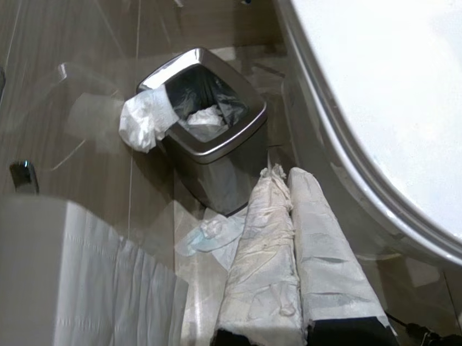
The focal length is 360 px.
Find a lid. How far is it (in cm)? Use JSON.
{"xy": [203, 83], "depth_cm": 77.6}
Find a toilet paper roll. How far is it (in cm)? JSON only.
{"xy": [77, 300], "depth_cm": 22.8}
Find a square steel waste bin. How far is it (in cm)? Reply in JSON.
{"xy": [218, 158], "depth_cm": 63.9}
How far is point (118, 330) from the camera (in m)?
0.288
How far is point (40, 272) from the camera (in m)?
0.210
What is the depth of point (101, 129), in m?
0.525
